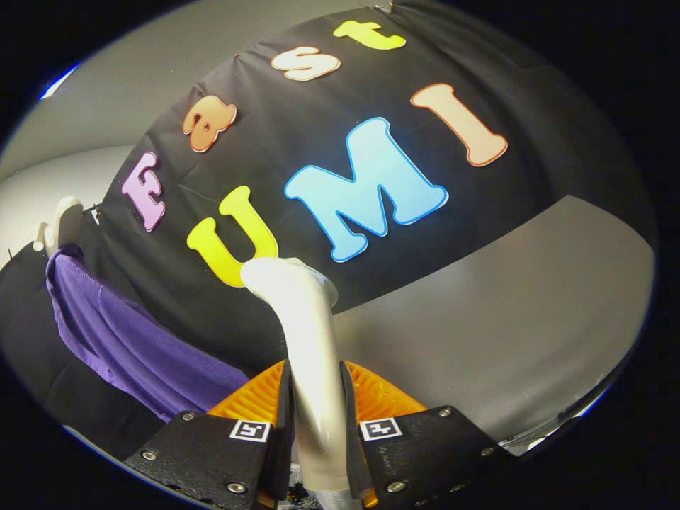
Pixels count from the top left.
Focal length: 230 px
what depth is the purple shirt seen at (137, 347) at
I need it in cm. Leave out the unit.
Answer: 17.9
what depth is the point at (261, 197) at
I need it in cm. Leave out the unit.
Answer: 62.8
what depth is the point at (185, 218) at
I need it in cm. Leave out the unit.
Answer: 67.5
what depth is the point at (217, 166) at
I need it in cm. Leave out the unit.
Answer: 61.4
